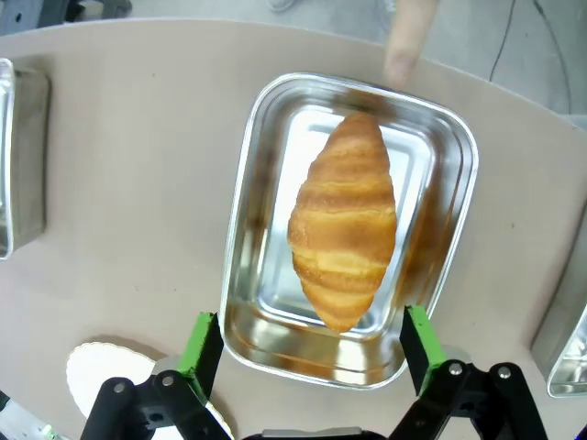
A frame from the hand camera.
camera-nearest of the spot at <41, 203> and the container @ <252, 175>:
container @ <252, 175>
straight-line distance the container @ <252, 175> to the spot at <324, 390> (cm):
20.5
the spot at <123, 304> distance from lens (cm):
28.0
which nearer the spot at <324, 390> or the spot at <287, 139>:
spot at <287, 139>
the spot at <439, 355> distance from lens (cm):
9.8
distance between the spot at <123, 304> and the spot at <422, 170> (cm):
28.2
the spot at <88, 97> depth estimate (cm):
23.0
